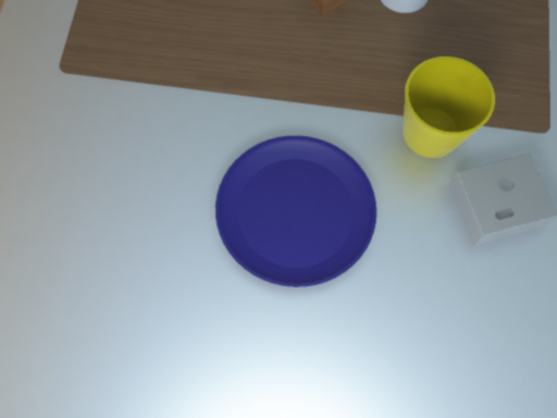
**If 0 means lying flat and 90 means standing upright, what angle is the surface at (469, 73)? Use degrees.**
80°

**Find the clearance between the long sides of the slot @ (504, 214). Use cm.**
0.9 cm

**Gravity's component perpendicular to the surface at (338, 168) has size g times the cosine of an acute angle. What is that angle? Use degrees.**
22°

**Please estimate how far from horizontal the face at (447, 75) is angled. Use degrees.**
80°

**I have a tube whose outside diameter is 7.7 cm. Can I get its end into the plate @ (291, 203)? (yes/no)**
yes

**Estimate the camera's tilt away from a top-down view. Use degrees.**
21°

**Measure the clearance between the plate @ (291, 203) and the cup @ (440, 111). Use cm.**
6.0 cm

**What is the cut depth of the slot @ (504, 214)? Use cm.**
0.7 cm

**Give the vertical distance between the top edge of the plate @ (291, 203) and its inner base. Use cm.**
1.1 cm

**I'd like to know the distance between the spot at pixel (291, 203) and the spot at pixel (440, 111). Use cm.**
19.9 cm

